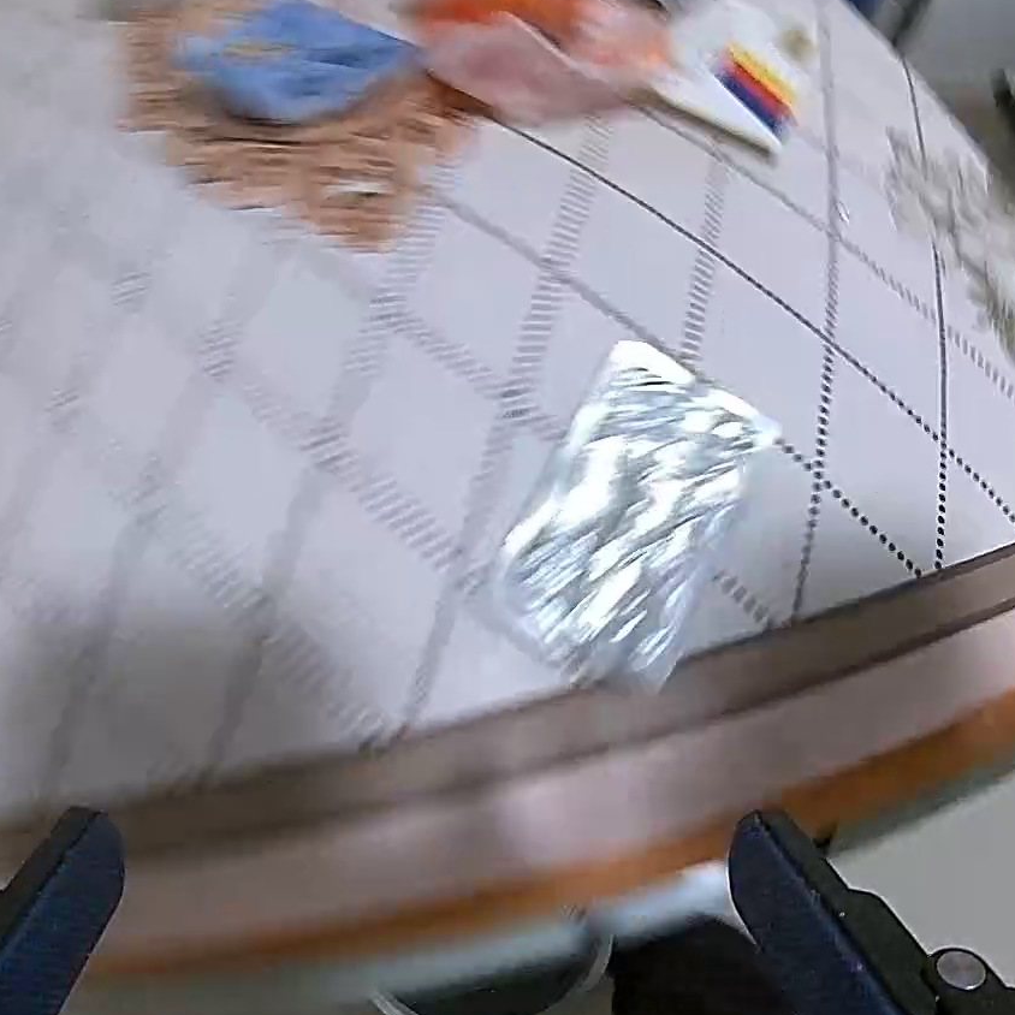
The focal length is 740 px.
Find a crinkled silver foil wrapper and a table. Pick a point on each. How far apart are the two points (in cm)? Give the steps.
Crinkled silver foil wrapper: at (637, 518), depth ≈ 24.4 cm
Table: at (200, 500), depth ≈ 25.9 cm
Offset across the image ≈ 15.4 cm
Depth offset = 25.9 − 24.4 = 1.5 cm
Straight-line distance = √(offset across the image² + depth offset²) = √(15.4² + 1.5²) = 15.5 cm
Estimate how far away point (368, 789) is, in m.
0.229
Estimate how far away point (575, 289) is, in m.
0.269
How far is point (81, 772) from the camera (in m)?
0.237
